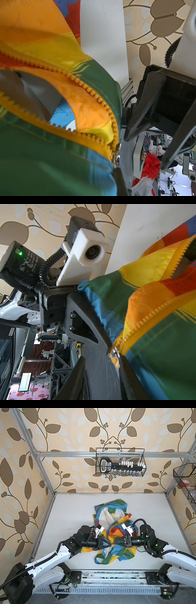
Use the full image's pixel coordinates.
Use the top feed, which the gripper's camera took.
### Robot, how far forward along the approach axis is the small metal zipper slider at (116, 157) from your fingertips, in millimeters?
7 mm

